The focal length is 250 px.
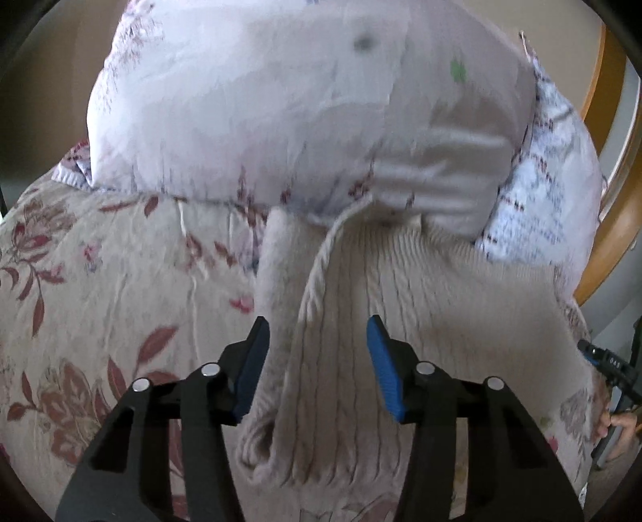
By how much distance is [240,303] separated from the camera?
16.3 cm

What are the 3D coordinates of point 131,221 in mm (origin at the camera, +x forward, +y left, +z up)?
(178, 175, 38)

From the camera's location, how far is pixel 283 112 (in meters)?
0.153

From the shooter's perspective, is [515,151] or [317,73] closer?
[317,73]

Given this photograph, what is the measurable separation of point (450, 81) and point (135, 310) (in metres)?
0.310

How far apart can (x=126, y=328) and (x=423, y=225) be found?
0.948ft

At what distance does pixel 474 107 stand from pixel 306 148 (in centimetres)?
17.5

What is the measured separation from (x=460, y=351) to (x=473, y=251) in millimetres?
170

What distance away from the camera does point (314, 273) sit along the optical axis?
0.164 m

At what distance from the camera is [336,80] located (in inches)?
5.63

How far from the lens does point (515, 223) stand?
27.4 centimetres

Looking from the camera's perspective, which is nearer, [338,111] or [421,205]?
[338,111]

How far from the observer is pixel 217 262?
179 mm

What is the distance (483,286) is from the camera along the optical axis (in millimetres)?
266

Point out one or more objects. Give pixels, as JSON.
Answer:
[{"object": "cream cable-knit sweater", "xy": [401, 297]}, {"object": "floral bedspread", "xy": [100, 289]}]

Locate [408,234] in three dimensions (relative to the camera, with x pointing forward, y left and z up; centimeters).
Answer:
(25.3, -9.6, 3.0)

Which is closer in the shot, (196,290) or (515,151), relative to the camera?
(196,290)

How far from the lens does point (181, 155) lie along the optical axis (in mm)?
167
